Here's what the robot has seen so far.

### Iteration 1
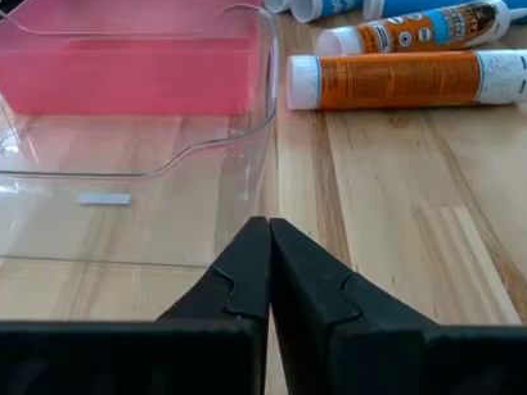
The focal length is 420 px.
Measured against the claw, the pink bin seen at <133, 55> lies left.

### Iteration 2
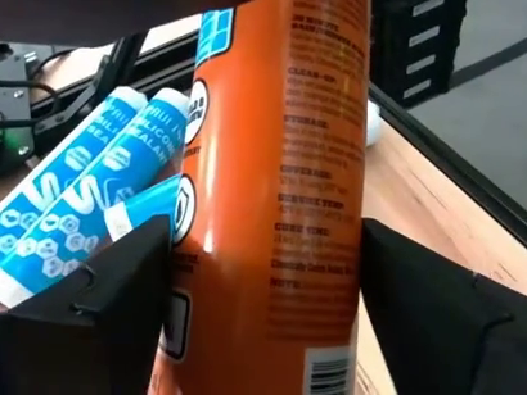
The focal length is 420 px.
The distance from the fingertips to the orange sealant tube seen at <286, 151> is 3.1 centimeters.
